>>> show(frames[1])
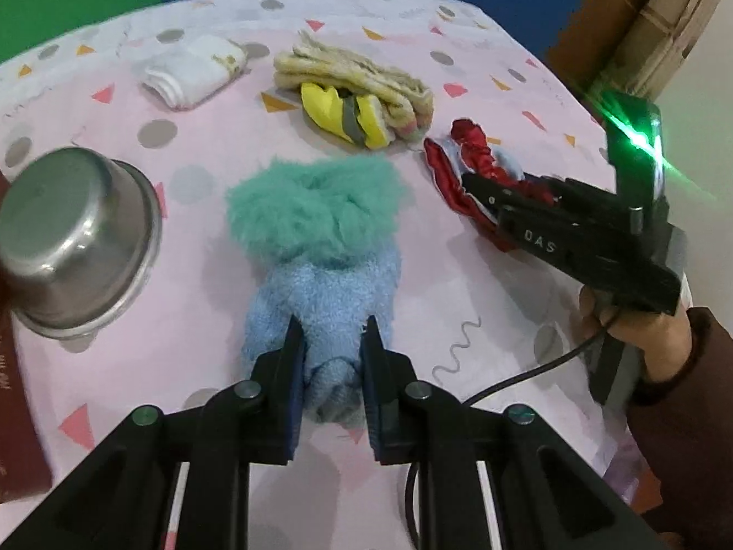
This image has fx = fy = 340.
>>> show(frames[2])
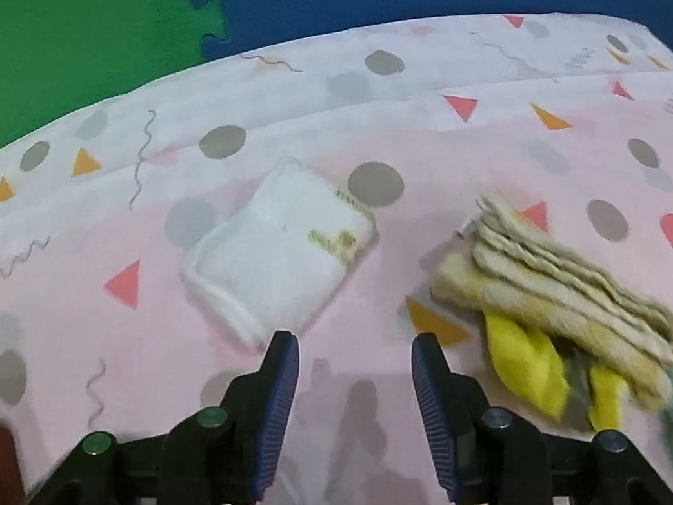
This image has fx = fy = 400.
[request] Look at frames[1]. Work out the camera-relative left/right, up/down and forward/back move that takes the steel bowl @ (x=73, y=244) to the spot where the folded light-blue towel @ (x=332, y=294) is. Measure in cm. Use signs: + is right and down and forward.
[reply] [+13.1, +1.6, -1.6]
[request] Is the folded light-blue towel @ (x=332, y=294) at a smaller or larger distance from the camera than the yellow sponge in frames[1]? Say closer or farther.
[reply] closer
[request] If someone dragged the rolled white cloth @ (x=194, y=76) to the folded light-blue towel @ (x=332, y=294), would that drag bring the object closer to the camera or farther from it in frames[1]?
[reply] closer
